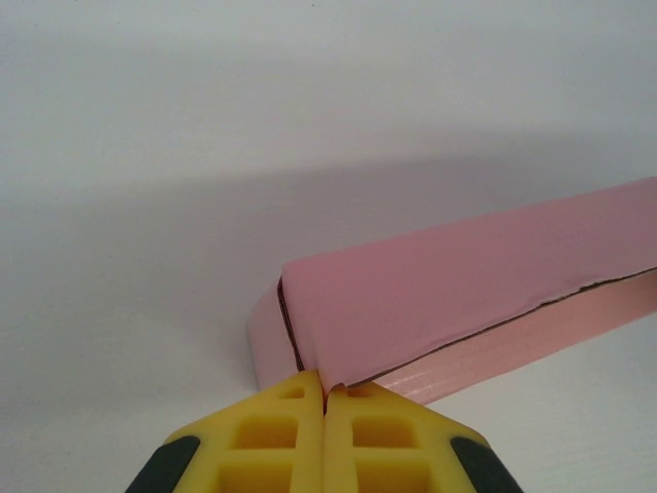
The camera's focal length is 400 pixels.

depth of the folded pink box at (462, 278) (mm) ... 104
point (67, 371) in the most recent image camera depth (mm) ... 166
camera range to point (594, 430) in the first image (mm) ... 222
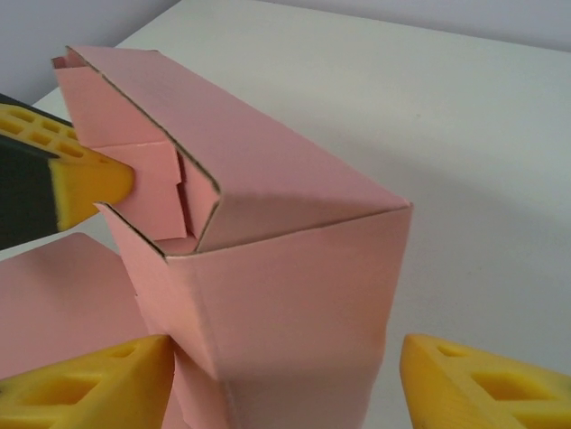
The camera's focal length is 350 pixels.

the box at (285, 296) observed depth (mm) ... 77
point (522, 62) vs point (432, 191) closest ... point (432, 191)
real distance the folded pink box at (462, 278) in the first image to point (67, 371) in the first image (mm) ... 162
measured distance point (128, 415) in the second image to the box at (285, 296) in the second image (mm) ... 38
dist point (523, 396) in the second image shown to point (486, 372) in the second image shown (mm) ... 8
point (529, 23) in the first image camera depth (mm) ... 306
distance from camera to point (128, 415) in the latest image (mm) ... 68
